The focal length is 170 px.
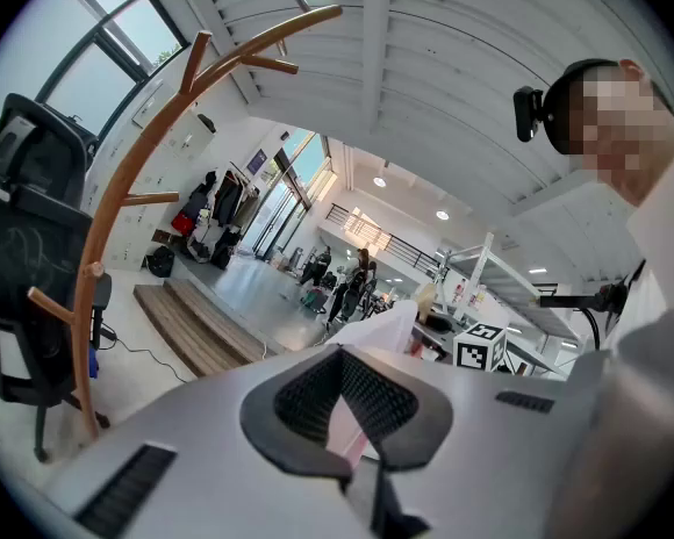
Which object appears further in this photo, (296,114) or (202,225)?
(202,225)

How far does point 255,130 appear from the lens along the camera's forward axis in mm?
2320

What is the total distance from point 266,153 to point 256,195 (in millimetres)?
901

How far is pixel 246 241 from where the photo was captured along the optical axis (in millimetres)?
4331

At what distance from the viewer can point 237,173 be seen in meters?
2.35

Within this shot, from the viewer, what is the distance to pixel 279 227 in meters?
5.40

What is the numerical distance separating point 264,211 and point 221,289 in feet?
9.95

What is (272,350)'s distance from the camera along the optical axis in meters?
1.66

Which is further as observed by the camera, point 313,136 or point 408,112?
point 313,136

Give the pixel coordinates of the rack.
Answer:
(119, 189)

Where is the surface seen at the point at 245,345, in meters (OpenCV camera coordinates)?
(-0.845, 0.712, 1.467)

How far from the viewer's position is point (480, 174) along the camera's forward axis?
1.46 metres

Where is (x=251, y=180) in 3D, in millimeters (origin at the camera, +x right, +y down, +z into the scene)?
(-1632, -1683, 2934)

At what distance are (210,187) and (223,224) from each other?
58.8 centimetres

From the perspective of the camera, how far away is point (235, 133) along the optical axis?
2034mm

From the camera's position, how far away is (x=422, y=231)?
19.945 feet

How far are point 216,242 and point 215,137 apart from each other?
64.85 inches

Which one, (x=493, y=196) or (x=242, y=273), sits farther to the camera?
(x=242, y=273)
